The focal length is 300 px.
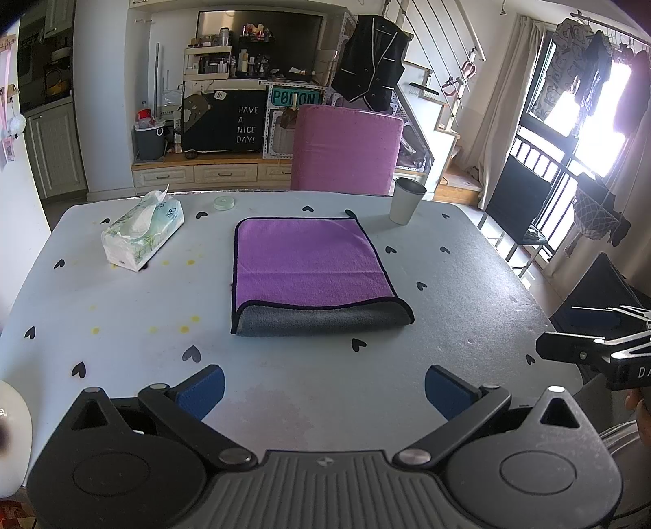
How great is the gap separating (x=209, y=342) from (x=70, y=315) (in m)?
0.276

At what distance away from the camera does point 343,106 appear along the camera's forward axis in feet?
6.007

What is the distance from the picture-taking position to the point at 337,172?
1992mm

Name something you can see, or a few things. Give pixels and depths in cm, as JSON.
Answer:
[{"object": "pale blue table", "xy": [122, 326], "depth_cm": 40.9}, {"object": "pink chair", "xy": [346, 151], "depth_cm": 190.6}, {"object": "small round lid", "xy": [224, 202], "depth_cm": 66.8}, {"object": "tissue pack", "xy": [143, 232], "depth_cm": 47.9}, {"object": "metal cup", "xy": [405, 200], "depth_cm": 69.7}, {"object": "purple towel", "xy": [309, 261], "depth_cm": 58.4}]

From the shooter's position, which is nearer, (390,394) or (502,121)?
(390,394)

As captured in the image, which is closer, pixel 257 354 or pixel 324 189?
pixel 257 354

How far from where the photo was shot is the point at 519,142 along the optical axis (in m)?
2.275

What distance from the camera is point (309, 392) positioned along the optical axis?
0.404 metres

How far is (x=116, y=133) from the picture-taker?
1.547m

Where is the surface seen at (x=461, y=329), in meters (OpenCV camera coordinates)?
(0.260, 0.062, 0.534)

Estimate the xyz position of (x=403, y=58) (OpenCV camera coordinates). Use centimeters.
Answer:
(54.9, -167.2, 159.0)

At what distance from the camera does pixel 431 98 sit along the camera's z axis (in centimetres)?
189.2

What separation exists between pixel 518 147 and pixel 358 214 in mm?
2747

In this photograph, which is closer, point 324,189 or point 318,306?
point 318,306

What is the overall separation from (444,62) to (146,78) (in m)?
2.317

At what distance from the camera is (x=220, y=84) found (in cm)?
161.3

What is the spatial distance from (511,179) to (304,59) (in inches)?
70.18

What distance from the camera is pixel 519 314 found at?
0.596m
